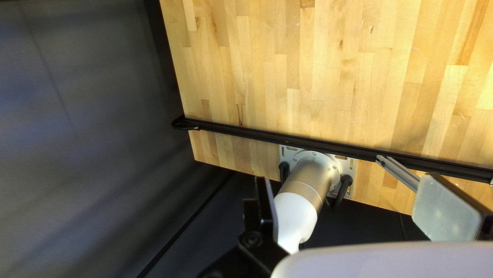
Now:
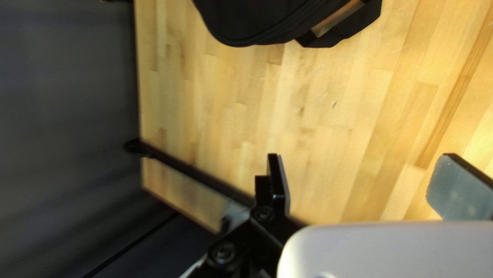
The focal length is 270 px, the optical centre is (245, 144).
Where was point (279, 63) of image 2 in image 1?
[312, 5]
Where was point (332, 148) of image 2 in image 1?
[376, 70]
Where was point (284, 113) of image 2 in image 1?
[324, 50]
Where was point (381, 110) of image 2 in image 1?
[418, 22]
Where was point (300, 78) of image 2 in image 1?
[335, 13]
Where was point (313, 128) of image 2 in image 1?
[354, 57]
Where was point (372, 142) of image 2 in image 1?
[413, 54]
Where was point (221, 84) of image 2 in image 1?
[257, 40]
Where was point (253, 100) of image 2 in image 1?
[291, 47]
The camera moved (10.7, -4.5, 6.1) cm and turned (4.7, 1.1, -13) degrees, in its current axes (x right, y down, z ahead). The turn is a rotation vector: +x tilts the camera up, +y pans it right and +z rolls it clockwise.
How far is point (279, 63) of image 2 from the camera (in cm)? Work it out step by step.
Same point in image 1: (312, 5)
Lens distortion: small
Corrected for the turn = (312, 5) rotated by (-4.7, -1.1, 13) degrees = (330, 49)
Disparity in x = 330 - 279 = 51 px
Pixels from centre = 330 - 245 = 85 px
Depth = (focal length * move right - pixels from centre * move ahead) / disparity = (270 * 10.7 - 85 * 6.1) / 51 = (2889 - 518.5) / 51 = 2370.5 / 51 = 46.5 cm
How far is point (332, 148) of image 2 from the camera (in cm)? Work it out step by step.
Same point in image 1: (376, 70)
Lens distortion: small
Corrected for the turn = (376, 70) rotated by (-4.7, -1.1, 13) degrees = (378, 124)
Disparity in x = 378 - 332 = 46 px
Pixels from centre = 378 - 245 = 133 px
Depth = (focal length * move right - pixels from centre * move ahead) / disparity = (270 * 10.7 - 133 * 6.1) / 46 = (2889 - 811.3) / 46 = 2077.7 / 46 = 45.2 cm
